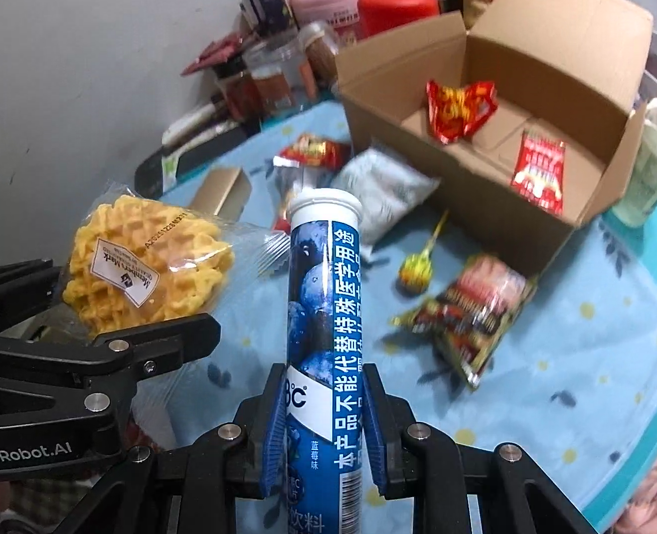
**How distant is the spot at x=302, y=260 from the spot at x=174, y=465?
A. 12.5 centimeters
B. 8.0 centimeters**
B. 8.0 centimeters

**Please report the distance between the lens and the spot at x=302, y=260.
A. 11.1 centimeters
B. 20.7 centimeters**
A. 11.1 centimeters

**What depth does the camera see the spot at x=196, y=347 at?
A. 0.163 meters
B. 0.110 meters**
B. 0.110 meters

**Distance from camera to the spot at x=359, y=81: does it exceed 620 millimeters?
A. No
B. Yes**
A. No

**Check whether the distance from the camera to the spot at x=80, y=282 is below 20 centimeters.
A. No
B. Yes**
B. Yes

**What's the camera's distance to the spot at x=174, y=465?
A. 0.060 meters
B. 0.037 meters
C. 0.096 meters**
A. 0.060 meters

